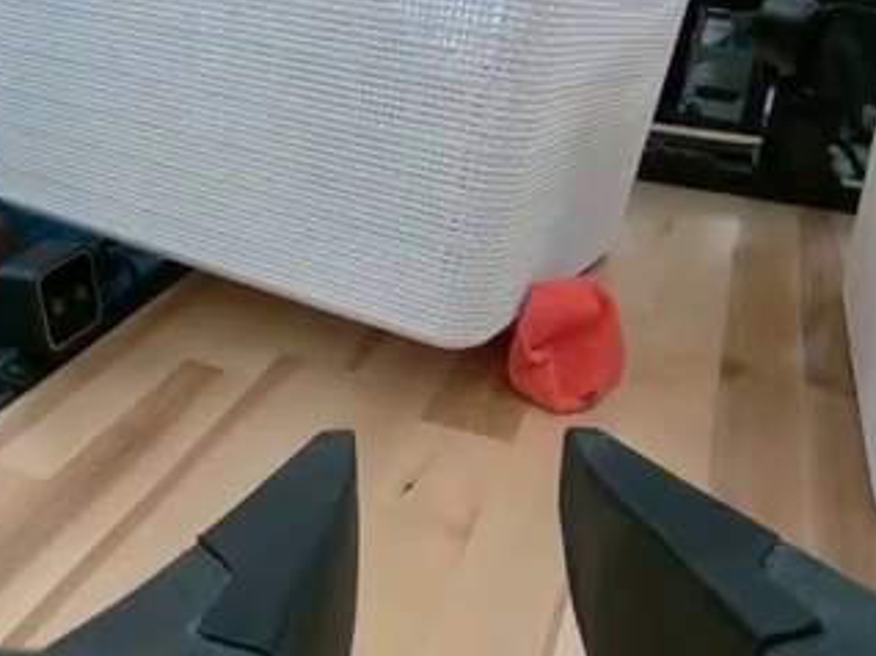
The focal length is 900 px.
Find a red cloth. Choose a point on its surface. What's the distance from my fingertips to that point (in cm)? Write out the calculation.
Where the fingertips would meet: at (453, 472), depth ≈ 10.9 cm
Red cloth: at (566, 356), depth ≈ 44.9 cm
Ahead = object depth - fingertip depth = 44.9 - 10.9 = 34.0 cm
Right of the fingertips ≈ 8.9 cm
Down from the fingertips ≈ 0.0 cm
Total distance = √(ahead² + right² + down²) = √(34.0² + 8.9² + 0.0²) = 35.1 cm
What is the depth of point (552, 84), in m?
0.367
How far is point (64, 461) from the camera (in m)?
0.395
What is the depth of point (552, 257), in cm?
47.2
